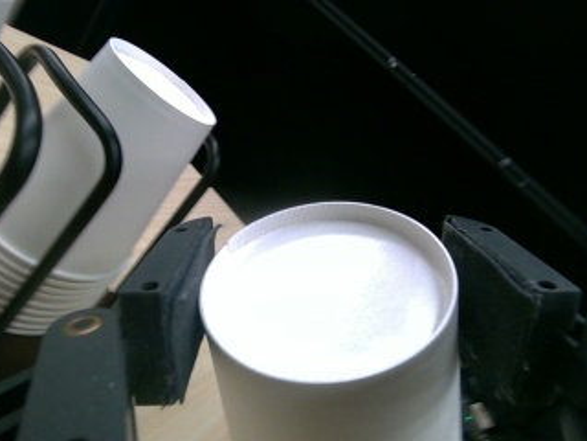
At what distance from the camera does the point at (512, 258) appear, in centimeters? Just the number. 7.8
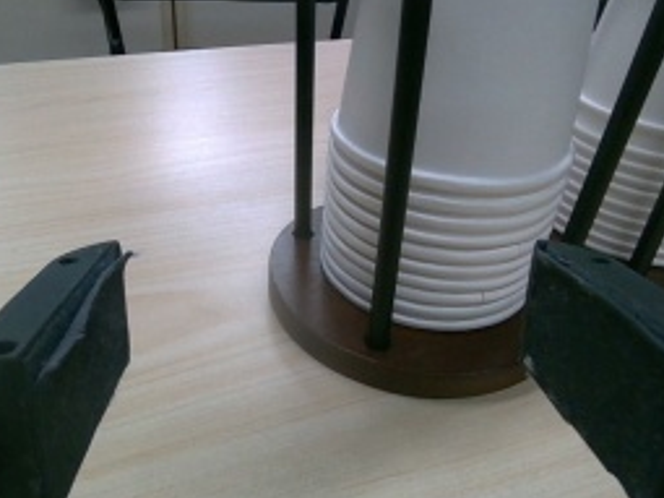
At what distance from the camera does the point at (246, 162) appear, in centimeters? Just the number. 30.1
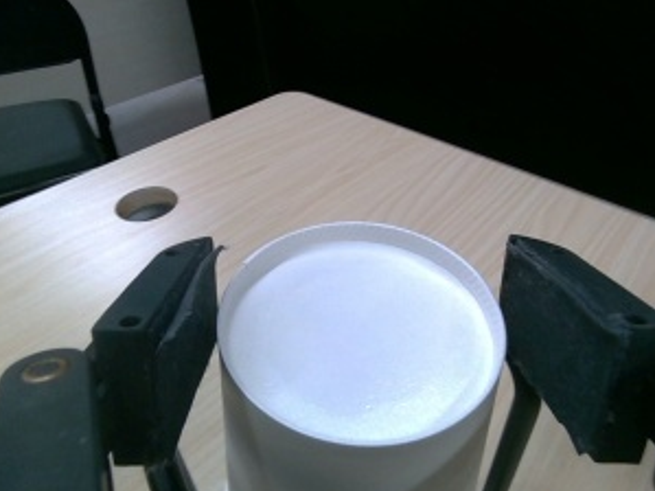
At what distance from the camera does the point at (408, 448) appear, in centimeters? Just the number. 7.0
